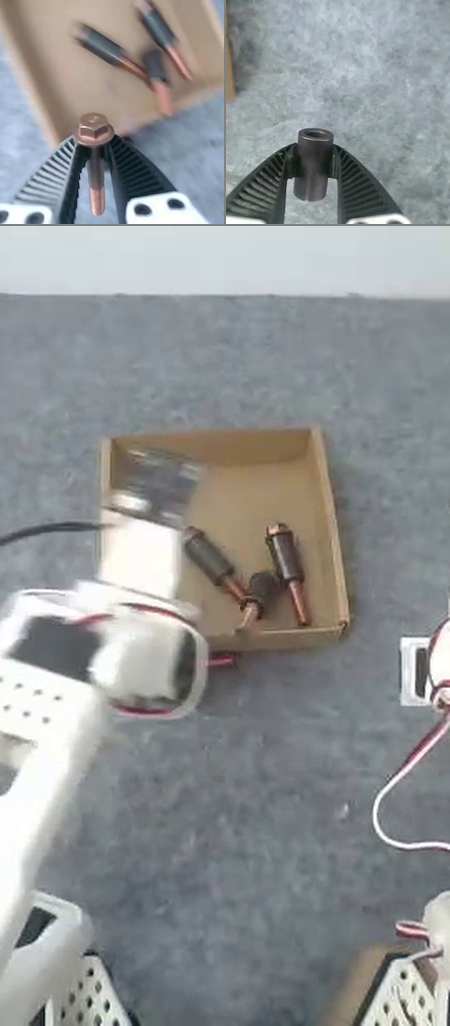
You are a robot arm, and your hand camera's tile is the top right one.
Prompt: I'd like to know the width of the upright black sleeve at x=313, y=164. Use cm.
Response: ~1.7 cm.

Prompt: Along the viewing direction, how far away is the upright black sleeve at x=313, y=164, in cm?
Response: ~11.6 cm.

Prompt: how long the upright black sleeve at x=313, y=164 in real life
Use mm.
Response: ~40 mm.

